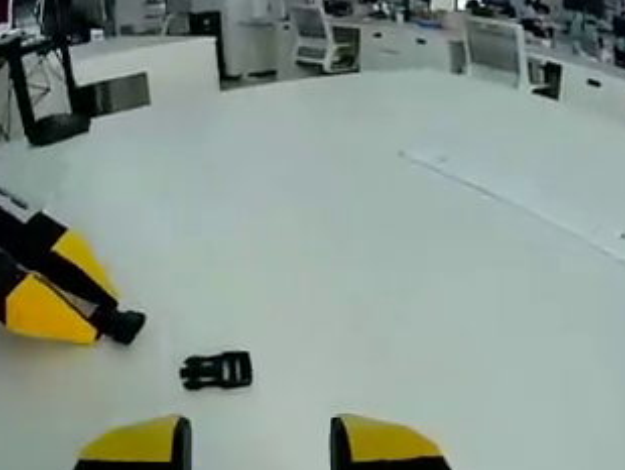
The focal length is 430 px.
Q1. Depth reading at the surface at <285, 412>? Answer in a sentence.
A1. It's roughly 175 mm from the lens.

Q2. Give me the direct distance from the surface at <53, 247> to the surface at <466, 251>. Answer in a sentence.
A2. I'd say 271 mm.

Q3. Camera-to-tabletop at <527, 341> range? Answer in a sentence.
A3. It's roughly 217 mm from the lens.

